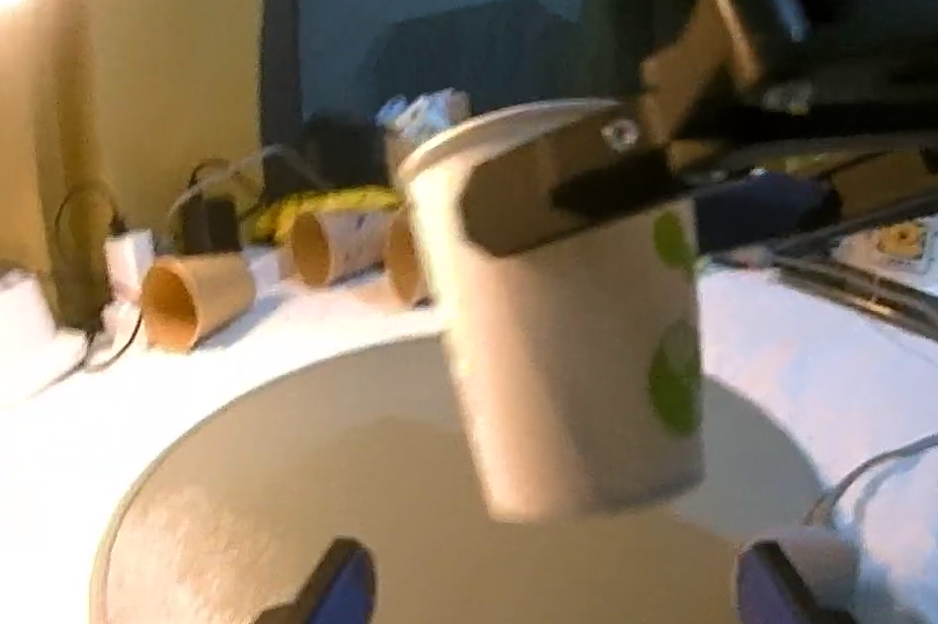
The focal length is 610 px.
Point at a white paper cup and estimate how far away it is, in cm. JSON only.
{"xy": [573, 349], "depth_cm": 10.7}
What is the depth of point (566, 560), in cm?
20.4
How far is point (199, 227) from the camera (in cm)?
44.8
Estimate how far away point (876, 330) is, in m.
0.39
